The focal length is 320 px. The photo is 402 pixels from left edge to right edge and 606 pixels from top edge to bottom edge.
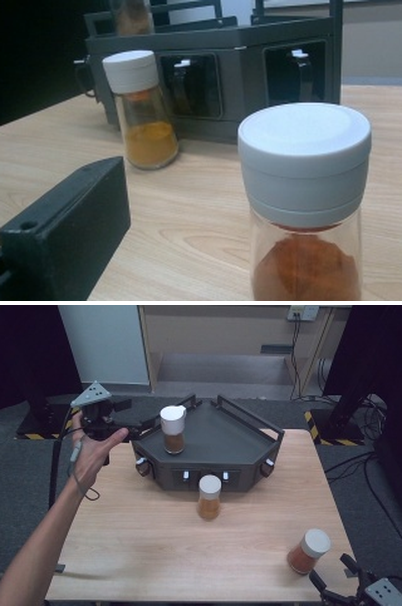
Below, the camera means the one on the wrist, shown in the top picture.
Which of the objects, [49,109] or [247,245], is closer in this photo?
[247,245]

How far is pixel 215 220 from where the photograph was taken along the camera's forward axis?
1.027 ft

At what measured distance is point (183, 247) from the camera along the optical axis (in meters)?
0.288

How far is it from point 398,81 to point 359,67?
0.219 m

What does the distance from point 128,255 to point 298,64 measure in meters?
0.283

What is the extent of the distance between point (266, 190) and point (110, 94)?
47.1 centimetres

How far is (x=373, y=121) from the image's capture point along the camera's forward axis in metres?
0.455

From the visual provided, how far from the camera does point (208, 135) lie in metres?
0.477

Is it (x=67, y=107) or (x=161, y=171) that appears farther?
(x=67, y=107)

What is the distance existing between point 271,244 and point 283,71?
0.981 ft

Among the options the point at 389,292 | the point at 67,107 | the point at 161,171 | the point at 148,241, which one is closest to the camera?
the point at 389,292

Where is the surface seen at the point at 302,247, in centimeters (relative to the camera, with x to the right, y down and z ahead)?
(4.6, 4.4, 13.8)

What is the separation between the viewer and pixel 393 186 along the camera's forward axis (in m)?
0.306

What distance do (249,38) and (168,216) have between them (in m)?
0.226

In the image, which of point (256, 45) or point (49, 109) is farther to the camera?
point (49, 109)

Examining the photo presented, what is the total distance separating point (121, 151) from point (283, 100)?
26.1 centimetres

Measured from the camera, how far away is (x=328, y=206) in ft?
0.406

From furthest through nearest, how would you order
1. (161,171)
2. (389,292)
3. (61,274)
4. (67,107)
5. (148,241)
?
(67,107) > (161,171) > (148,241) > (389,292) > (61,274)

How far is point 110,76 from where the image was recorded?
0.390 m

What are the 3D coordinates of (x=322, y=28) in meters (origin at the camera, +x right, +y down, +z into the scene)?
(0.154, -0.156, 0.383)

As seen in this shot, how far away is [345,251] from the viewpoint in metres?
0.141

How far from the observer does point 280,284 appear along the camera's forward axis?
0.152m

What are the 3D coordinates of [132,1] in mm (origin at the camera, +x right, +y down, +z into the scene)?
(-105, -235, 509)
